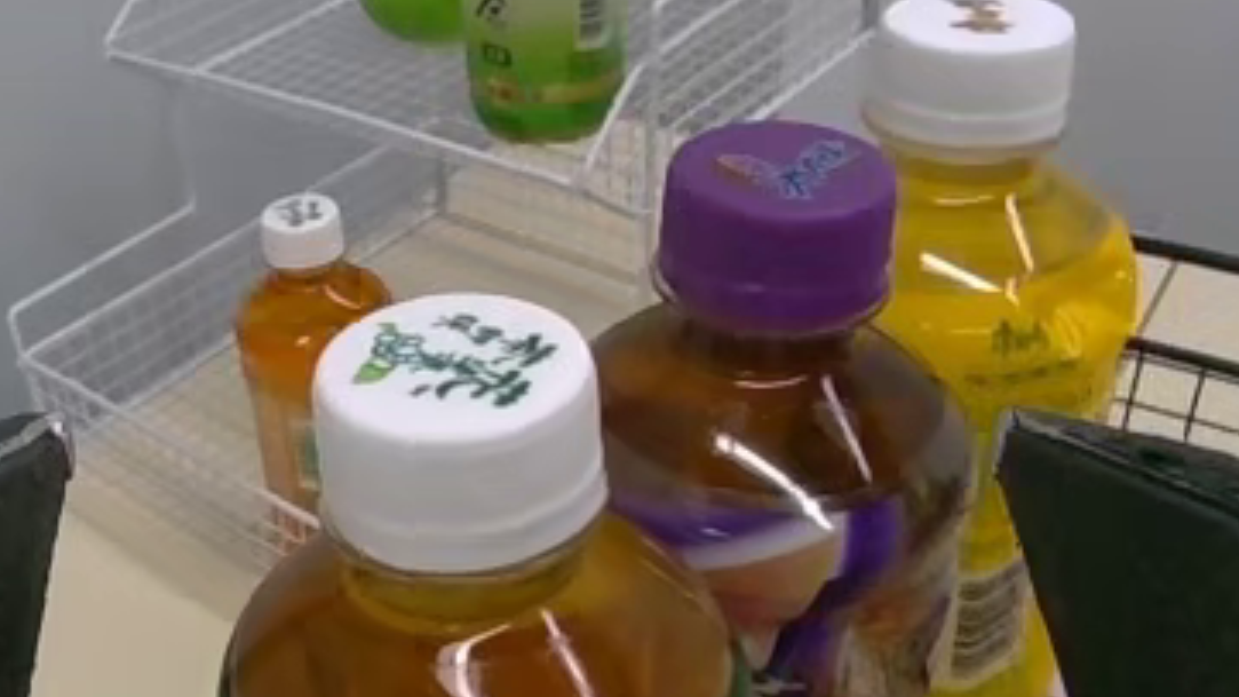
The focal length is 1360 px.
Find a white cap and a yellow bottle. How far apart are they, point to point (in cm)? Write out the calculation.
White cap: at (458, 400), depth ≈ 14.0 cm
Yellow bottle: at (1014, 262), depth ≈ 21.5 cm
Gap across the image ≈ 9.2 cm
Depth gap = 21.5 − 14.0 = 7.5 cm
Distance = √(gap across the image² + depth gap²) = √(9.2² + 7.5²) = 11.9 cm
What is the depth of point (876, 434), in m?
0.185
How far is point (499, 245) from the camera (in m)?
0.747
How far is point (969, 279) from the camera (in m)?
0.214
